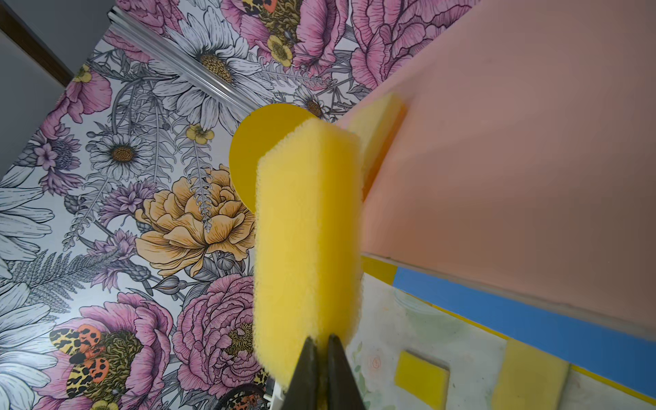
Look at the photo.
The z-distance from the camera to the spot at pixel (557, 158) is 87 millimeters.
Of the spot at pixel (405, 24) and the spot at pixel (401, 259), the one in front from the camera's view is the spot at pixel (401, 259).
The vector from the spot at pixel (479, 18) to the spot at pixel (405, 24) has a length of 223 millimeters.
